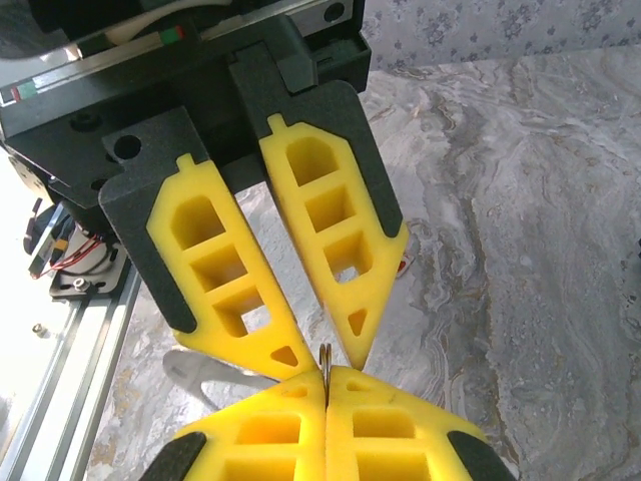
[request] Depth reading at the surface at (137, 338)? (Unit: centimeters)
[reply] 34.1
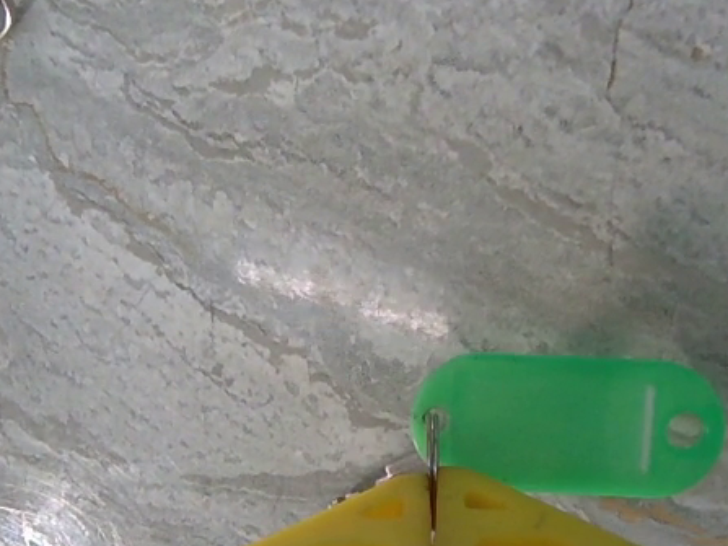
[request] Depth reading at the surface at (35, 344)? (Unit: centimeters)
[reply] 14.6
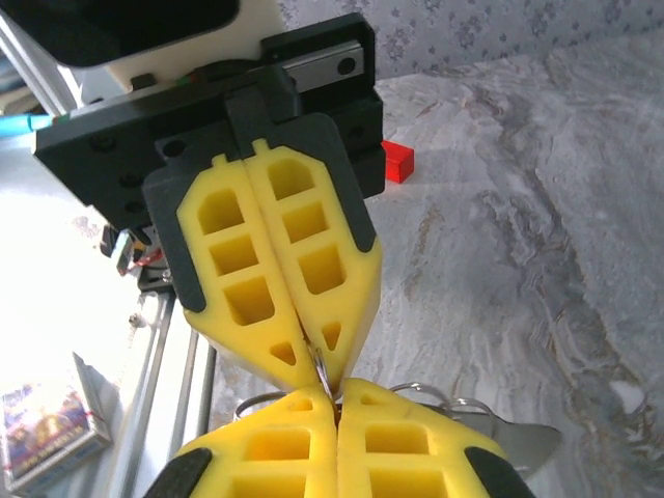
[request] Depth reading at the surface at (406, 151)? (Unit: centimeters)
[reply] 44.1
